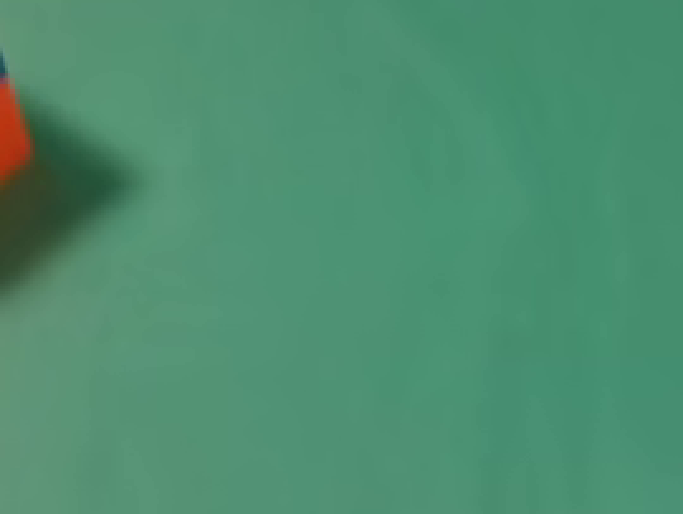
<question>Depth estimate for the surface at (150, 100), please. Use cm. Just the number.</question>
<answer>47.9</answer>
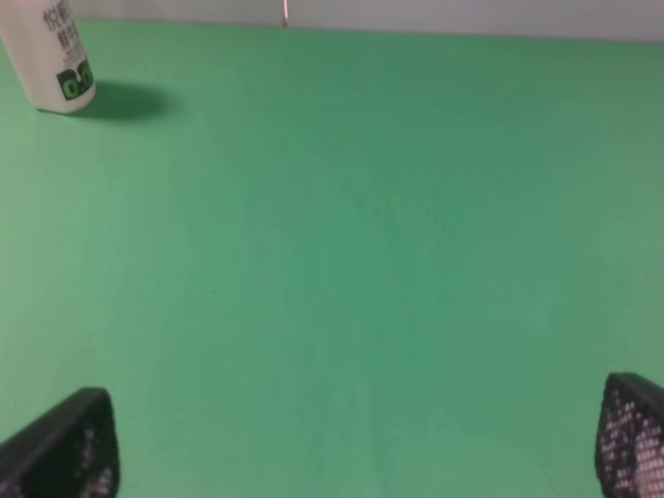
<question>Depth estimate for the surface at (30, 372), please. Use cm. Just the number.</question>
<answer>39.1</answer>
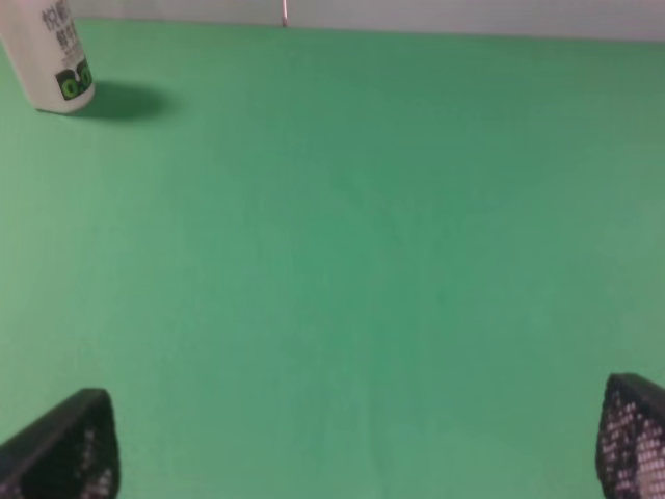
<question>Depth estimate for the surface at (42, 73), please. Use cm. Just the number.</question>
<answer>52.0</answer>
